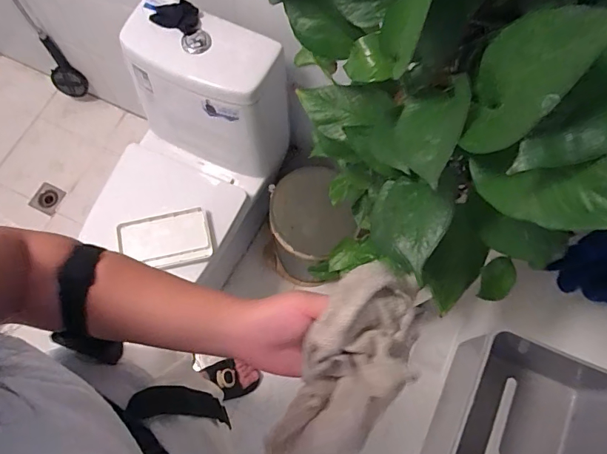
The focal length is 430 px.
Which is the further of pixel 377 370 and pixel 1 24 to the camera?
pixel 1 24

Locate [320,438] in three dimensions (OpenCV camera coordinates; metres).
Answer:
(0.015, 0.193, 0.389)

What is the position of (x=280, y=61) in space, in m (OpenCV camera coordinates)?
(-0.055, -0.388, 1.022)

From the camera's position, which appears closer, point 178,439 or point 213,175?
point 178,439

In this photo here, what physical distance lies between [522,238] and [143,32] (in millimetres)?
900

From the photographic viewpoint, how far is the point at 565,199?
20.9cm

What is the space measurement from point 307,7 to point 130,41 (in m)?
0.698

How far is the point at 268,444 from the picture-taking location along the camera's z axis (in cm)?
44.1

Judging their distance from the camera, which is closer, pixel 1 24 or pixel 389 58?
pixel 389 58

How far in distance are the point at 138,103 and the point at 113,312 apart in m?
1.517

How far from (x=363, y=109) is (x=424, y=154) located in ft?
0.552

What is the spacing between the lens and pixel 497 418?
43.7cm

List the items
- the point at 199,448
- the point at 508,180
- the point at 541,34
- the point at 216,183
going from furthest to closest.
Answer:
the point at 216,183
the point at 199,448
the point at 508,180
the point at 541,34

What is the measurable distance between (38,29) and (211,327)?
1.557 metres

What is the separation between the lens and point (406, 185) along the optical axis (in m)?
0.345

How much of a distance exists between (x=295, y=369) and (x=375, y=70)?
26.2 cm

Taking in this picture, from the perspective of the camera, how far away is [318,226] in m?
1.197

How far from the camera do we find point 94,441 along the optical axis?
0.772ft

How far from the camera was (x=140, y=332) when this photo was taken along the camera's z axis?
385 mm

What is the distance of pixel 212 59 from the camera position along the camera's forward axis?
928mm

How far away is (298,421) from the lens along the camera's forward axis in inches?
16.55

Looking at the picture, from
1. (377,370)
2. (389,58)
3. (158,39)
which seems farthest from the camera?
(158,39)

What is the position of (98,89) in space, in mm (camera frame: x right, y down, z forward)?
(-803, -536, 1660)
